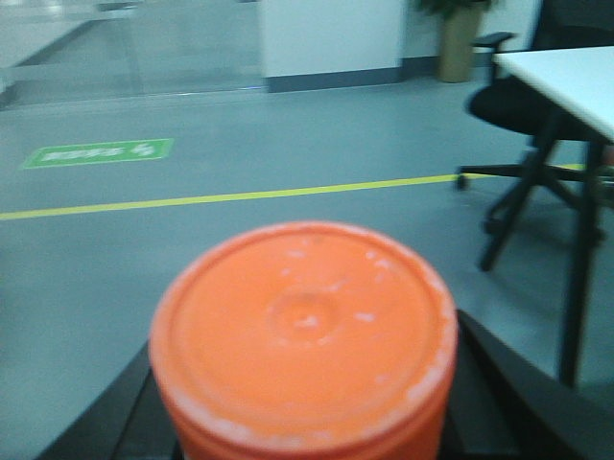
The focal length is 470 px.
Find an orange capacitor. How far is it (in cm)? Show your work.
Position in the image: (303, 331)
Edges: (150, 340), (457, 340)
Size in pixels = 457 - 150 = 307 px
True size: about 4.8 cm
Distance from the camera = focal length * true size / size in pixels = 470 * 4.8 / 307 = 7.3 cm
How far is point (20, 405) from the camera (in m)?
1.26
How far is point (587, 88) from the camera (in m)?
1.12
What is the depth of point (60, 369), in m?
1.36
